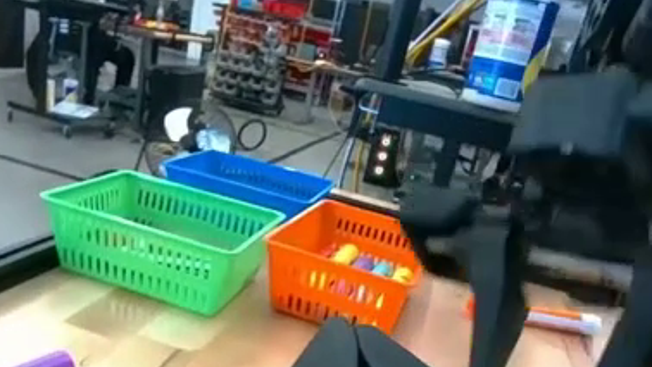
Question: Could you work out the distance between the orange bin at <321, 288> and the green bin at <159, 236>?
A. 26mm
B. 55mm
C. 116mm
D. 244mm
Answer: C

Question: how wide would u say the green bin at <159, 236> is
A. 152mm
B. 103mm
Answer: A

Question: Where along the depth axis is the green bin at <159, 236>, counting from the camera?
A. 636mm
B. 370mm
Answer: B

